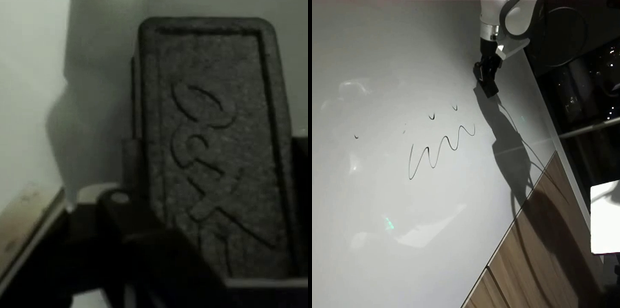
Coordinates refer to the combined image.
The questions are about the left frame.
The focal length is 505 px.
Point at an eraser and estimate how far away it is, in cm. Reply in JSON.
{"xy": [214, 77], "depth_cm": 16.4}
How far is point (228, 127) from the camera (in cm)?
15.6
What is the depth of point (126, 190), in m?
0.12
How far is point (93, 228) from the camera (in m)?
0.12
